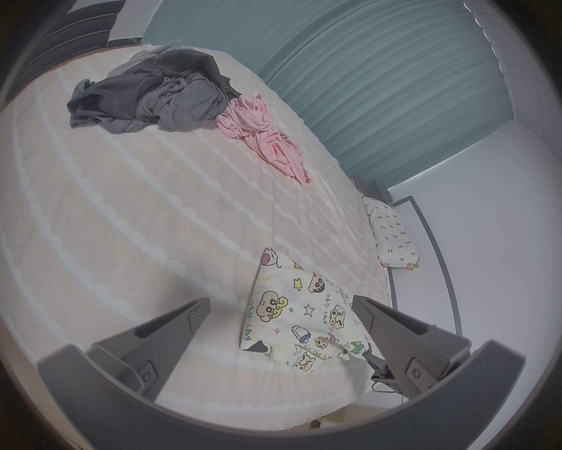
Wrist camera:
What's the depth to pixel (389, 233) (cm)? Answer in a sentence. The camera is 100.6cm from pixel (389, 233).
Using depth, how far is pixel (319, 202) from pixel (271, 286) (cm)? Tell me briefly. Around 39.8cm.
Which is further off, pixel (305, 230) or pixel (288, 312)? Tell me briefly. pixel (305, 230)
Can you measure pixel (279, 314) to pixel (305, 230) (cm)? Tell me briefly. Around 24.0cm, point to point.
